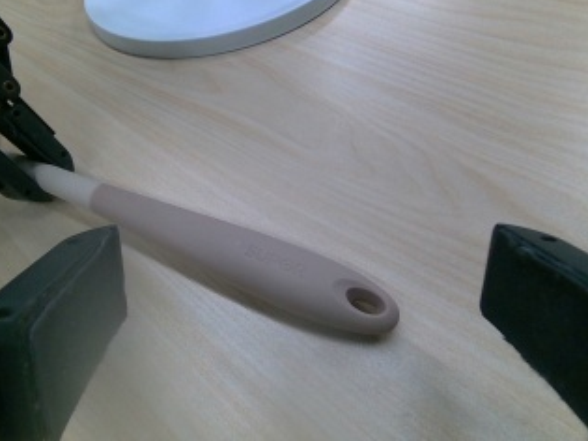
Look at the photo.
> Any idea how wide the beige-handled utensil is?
0.9 in
